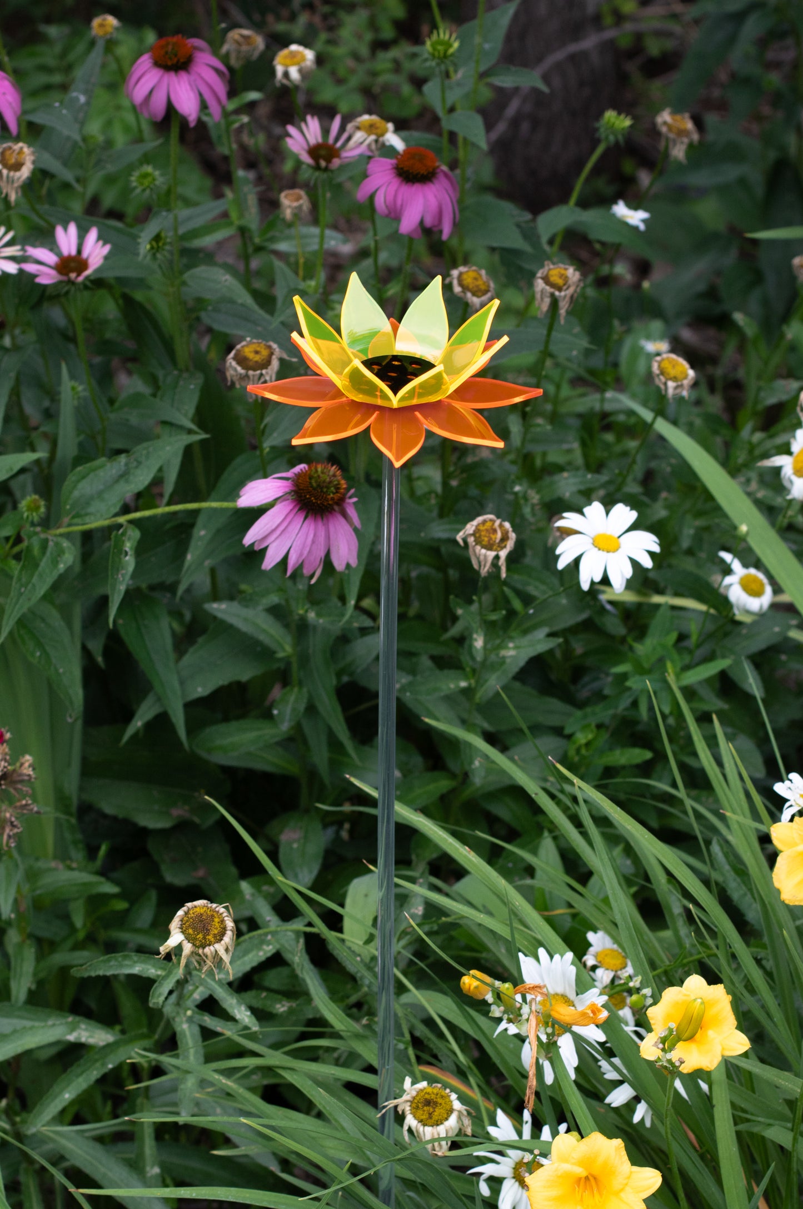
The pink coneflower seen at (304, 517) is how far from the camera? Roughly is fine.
92 centimeters
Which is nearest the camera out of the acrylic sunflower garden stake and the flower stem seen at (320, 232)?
the acrylic sunflower garden stake
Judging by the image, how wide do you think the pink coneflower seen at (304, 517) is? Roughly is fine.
8 centimeters
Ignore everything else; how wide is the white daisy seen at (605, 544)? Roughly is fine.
6 centimeters
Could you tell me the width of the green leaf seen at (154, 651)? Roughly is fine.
3 centimeters
